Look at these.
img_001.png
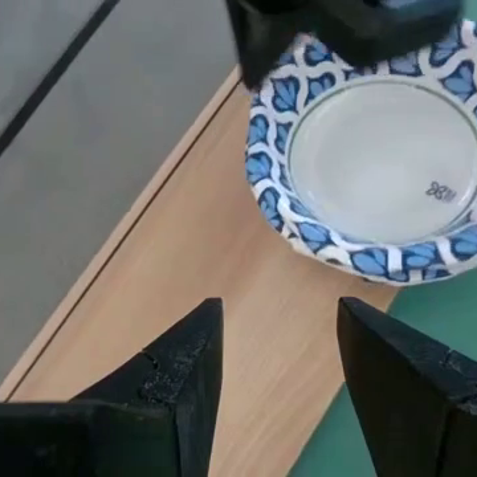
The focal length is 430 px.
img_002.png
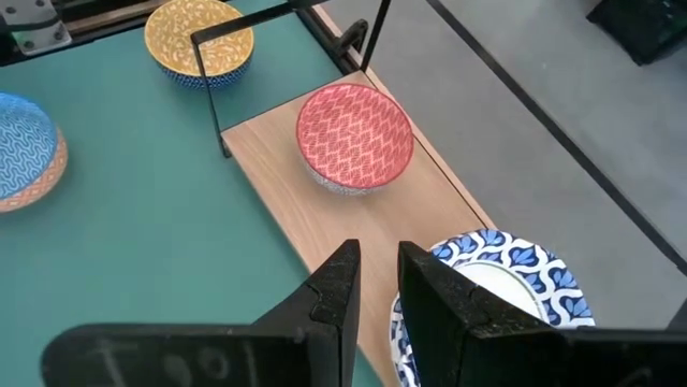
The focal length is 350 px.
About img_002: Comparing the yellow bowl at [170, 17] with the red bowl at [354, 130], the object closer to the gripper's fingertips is the red bowl.
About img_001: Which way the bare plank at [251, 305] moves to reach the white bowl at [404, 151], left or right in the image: right.
